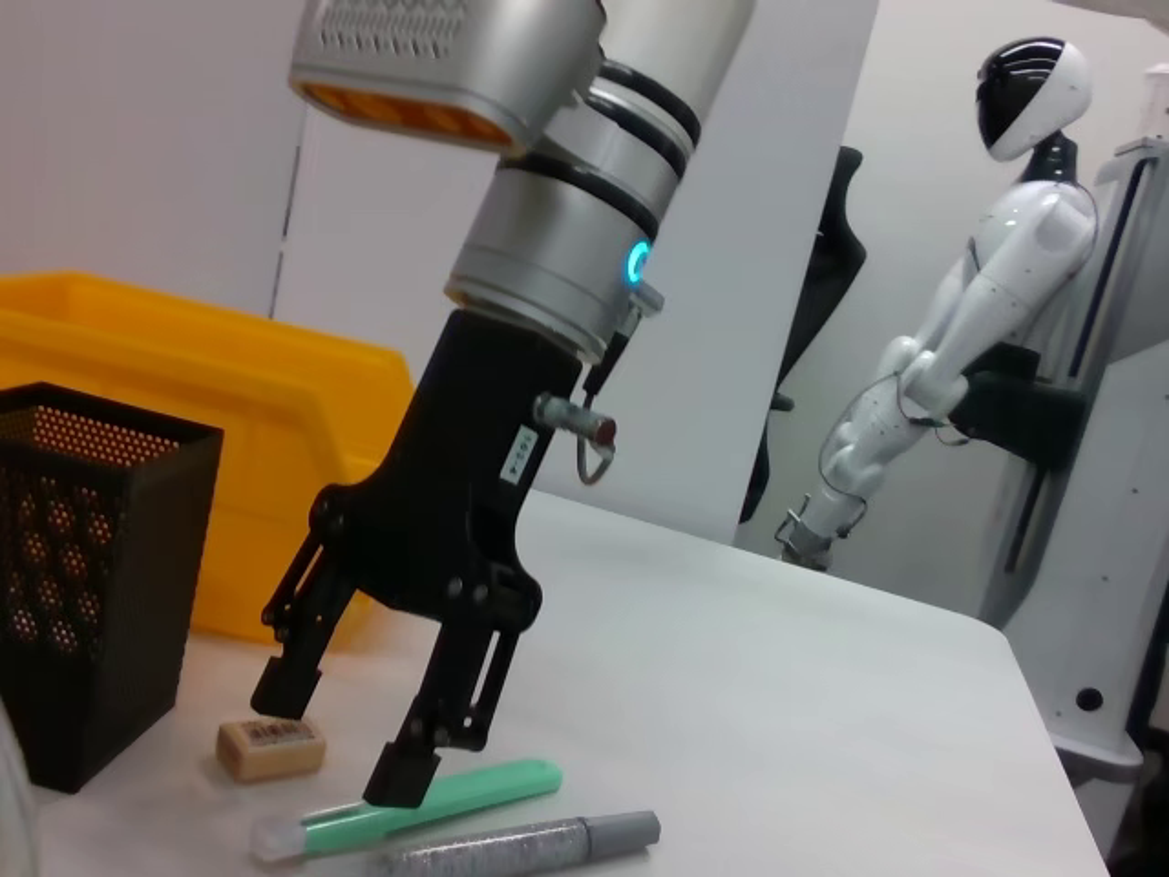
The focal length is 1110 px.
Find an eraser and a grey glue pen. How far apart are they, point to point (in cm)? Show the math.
Eraser: at (269, 750), depth ≈ 38.5 cm
Grey glue pen: at (519, 845), depth ≈ 36.7 cm
Offset in the image plane ≈ 9.1 cm
Depth offset = 38.5 − 36.7 = 1.8 cm
Straight-line distance = √(offset in the image plane² + depth offset²) = √(9.1² + 1.8²) = 9.3 cm
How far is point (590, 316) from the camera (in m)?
0.347
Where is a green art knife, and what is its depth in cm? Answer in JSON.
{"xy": [439, 804], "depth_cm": 37.8}
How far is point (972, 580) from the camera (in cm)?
209.3
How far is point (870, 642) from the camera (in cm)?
67.5
